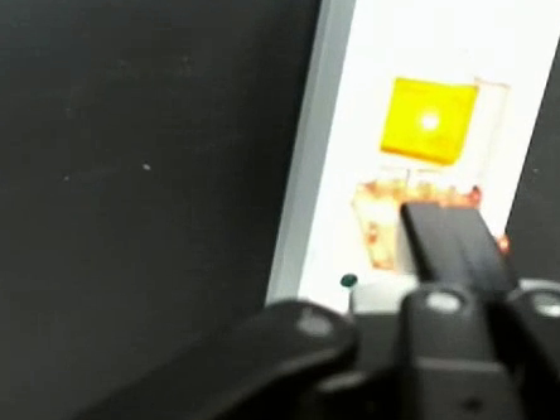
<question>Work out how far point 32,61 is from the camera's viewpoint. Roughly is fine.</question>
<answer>Somewhere near 24cm.</answer>
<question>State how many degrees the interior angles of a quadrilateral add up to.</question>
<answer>They add up to 360 degrees.</answer>
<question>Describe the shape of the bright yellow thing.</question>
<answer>It is roughly square, with four straight sides.</answer>
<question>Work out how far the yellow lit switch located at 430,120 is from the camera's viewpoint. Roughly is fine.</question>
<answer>Estimated at 23cm.</answer>
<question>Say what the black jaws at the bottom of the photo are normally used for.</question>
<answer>They are normally used for gripping and holding objects.</answer>
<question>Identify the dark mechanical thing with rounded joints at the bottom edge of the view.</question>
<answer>It is a gripper, probably the one the camera is mounted on.</answer>
